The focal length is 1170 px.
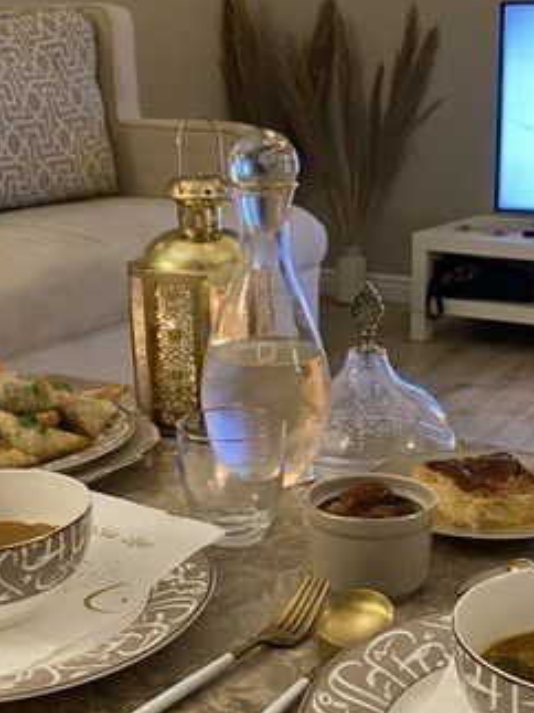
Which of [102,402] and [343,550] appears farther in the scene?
[102,402]

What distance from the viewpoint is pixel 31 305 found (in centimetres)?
219

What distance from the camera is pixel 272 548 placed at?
0.86 m

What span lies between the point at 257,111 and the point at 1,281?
2189mm

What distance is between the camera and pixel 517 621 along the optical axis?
1.89 feet

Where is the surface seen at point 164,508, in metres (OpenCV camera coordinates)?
(-0.08, 0.12, 0.94)

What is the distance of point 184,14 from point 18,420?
3294 mm

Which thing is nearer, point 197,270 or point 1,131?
point 197,270

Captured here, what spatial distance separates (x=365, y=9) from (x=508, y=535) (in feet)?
11.4

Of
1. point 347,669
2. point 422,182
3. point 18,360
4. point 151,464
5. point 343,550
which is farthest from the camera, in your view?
point 422,182

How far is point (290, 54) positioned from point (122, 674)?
150 inches

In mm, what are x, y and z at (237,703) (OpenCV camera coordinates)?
(-16, 191, 637)

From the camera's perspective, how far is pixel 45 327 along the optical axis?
2.23m

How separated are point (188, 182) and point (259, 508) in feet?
1.21

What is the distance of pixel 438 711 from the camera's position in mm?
571

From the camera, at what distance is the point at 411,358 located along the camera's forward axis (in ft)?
11.2

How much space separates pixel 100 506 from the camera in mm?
861

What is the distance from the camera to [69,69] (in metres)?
2.94

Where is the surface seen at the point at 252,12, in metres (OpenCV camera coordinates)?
(-0.05, -1.23, 4.31)

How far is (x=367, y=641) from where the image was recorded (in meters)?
0.65

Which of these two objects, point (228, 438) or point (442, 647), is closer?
point (442, 647)

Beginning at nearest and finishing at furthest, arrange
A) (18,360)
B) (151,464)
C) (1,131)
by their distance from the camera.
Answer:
(151,464) → (18,360) → (1,131)

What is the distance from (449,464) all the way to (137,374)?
374 millimetres
